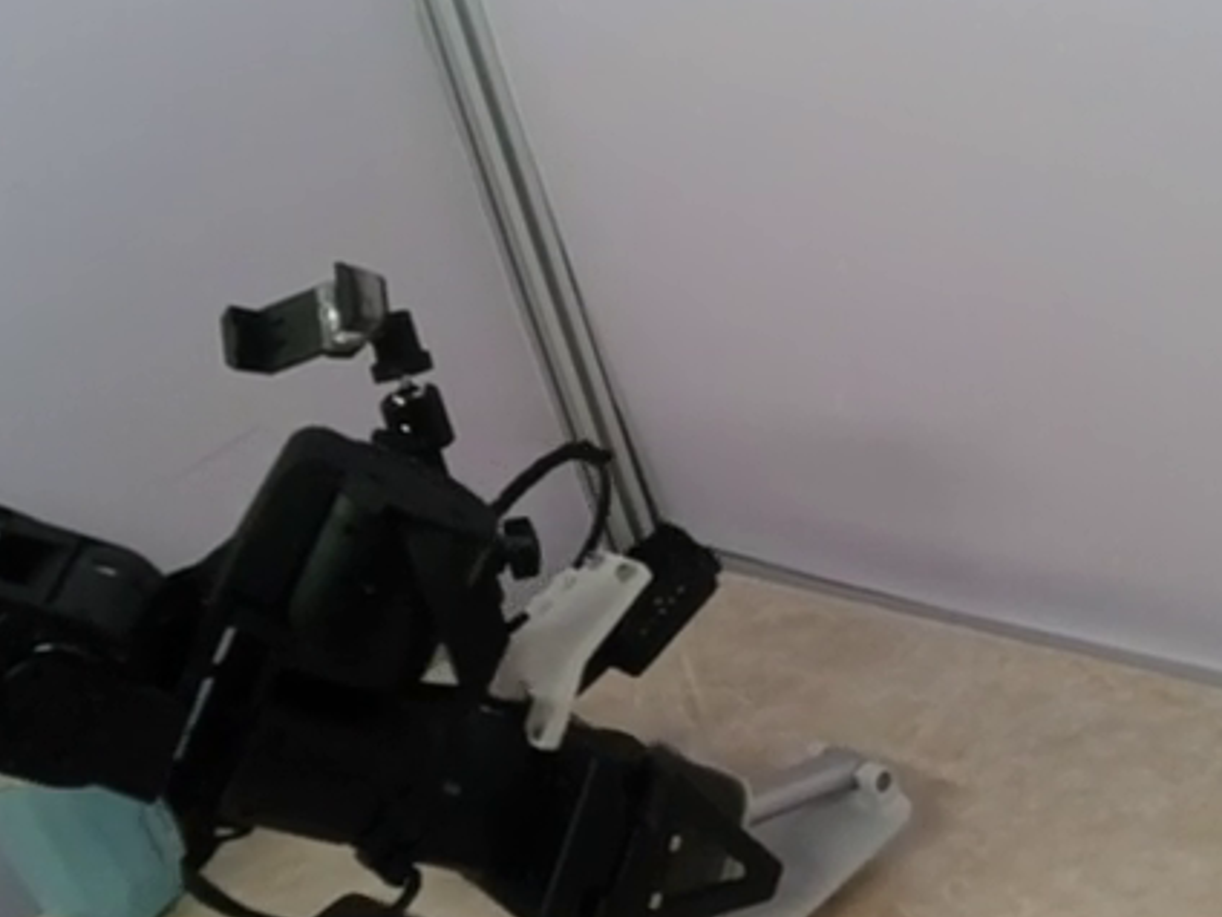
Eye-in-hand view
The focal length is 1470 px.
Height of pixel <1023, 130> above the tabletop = 25.4 cm
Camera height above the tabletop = 37.2 cm
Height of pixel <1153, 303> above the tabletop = 17.2 cm
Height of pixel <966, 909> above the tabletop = 0.0 cm
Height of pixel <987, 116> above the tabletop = 26.2 cm
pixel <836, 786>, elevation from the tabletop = 5.0 cm
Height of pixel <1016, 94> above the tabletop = 27.0 cm
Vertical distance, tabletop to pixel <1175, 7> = 30.0 cm
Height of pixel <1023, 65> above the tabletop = 28.3 cm
